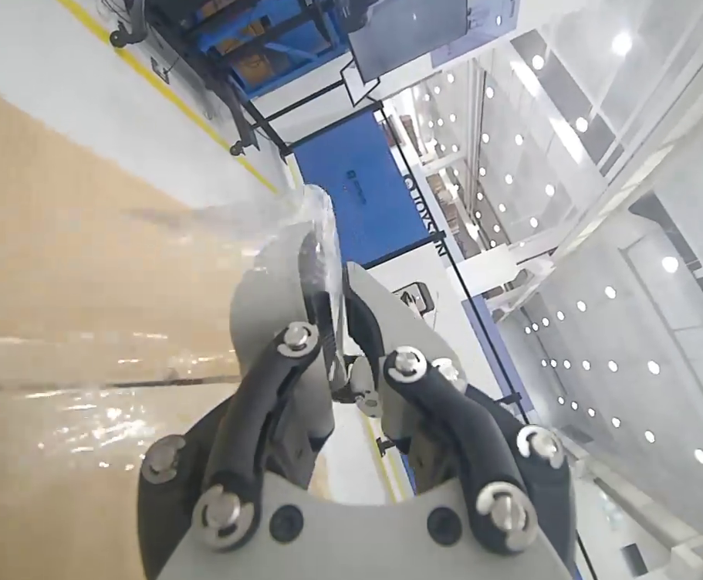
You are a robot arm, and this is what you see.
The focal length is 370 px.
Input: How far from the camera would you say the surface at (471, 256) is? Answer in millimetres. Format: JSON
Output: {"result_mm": 5954}
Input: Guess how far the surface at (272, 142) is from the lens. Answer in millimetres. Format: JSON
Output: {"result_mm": 3647}
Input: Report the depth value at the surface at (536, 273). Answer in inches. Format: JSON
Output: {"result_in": 236.9}
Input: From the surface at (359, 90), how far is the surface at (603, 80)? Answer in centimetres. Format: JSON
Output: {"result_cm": 319.7}
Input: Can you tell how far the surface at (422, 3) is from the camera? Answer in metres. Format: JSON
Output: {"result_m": 2.136}
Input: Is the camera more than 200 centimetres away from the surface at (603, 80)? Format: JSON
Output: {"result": true}
